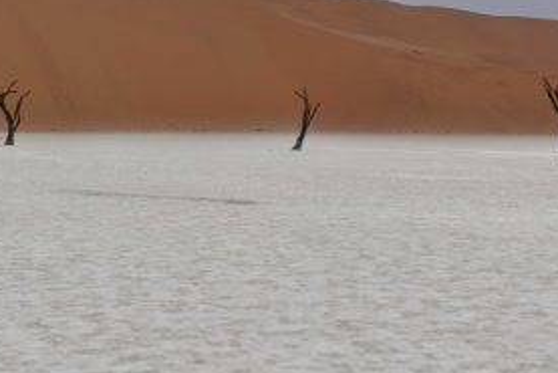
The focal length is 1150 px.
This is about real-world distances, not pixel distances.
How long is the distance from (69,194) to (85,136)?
5263 centimetres

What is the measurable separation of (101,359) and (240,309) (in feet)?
6.27

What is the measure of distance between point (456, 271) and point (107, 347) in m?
4.48

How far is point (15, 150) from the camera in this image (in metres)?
42.8

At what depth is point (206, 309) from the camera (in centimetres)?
808

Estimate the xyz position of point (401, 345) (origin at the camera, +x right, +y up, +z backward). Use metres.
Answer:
(0.72, -0.93, -6.84)

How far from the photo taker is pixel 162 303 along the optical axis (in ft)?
27.2

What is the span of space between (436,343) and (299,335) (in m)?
0.84

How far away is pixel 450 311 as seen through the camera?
811 cm

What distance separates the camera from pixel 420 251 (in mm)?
11818

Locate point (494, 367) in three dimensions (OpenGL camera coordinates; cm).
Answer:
(115, -97, -625)

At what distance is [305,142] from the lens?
216 feet

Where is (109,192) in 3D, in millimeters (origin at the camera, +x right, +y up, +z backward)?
(-3002, -108, -20264)

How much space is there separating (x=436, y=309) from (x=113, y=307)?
89.4 inches

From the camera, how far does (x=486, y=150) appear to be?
52.5 meters

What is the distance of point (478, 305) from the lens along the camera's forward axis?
8.39m

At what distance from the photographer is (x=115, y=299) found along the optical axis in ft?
27.7

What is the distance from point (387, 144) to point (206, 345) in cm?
5513
